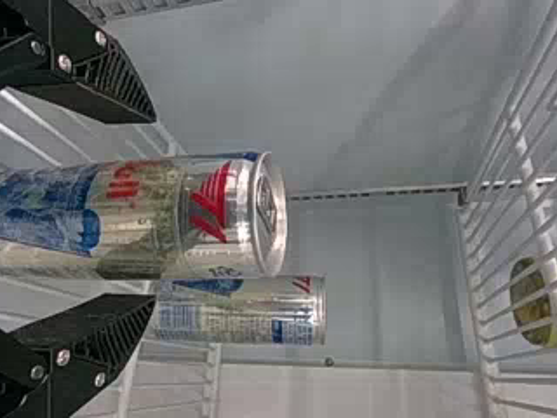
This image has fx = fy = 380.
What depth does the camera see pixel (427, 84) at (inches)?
10.9 in

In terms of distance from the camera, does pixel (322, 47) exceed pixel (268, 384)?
no

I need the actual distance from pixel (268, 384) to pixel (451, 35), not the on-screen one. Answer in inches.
14.3 in

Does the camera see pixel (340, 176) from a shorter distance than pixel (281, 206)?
no

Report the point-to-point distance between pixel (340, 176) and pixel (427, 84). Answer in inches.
6.0 in

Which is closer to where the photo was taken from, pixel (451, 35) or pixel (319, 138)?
pixel (451, 35)

